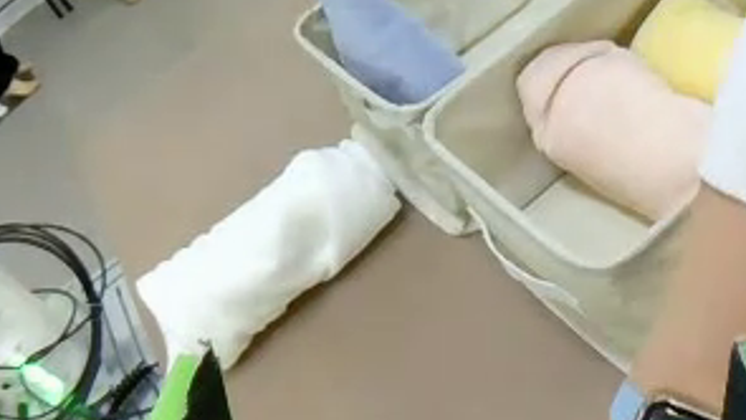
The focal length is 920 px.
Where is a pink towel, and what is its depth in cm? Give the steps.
Location: (605, 117)
Endpoints: (577, 178), (650, 69)
Size in the image = √((650 − 577)² + (178 − 69)²) = 131 px
Actual size ≈ 9.6 cm
Depth = focal length × actual size / size in the image = 920 × 9.6 / 131 = 67.4 cm
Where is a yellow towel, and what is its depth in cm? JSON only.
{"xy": [684, 39], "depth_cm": 66.0}
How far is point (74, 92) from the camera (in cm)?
336.7
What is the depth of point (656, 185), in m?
0.602
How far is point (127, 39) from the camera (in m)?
3.522
